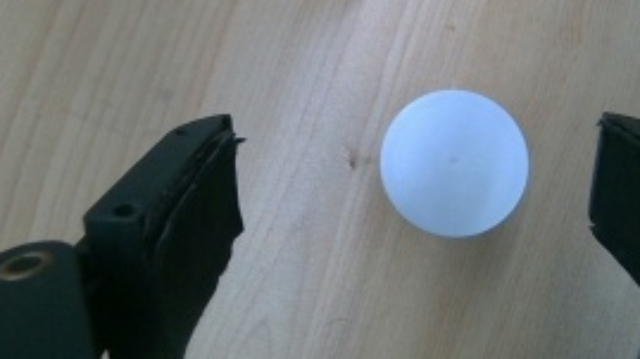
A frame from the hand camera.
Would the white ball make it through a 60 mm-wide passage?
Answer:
yes
